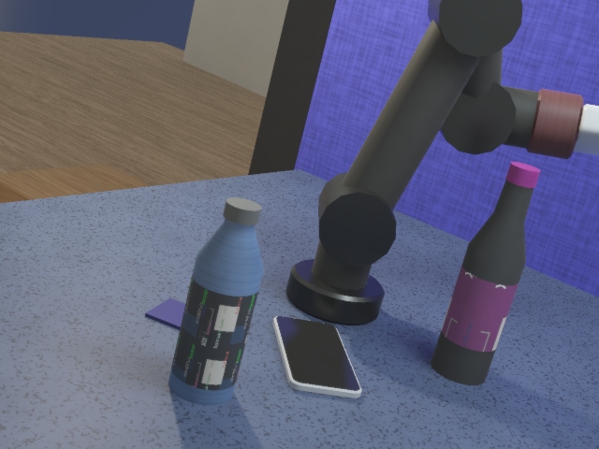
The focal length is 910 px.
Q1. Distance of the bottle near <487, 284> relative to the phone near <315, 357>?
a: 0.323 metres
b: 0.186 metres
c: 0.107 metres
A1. b: 0.186 metres

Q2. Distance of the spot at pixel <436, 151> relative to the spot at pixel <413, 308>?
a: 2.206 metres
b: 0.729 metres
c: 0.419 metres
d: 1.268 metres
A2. c: 0.419 metres

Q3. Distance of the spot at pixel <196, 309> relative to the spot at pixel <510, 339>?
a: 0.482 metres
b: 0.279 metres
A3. a: 0.482 metres

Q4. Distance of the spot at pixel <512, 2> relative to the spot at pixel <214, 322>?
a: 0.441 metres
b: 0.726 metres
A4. a: 0.441 metres

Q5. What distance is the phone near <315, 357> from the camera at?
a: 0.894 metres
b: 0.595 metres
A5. a: 0.894 metres

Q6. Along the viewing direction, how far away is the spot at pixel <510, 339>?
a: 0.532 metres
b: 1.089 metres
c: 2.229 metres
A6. b: 1.089 metres

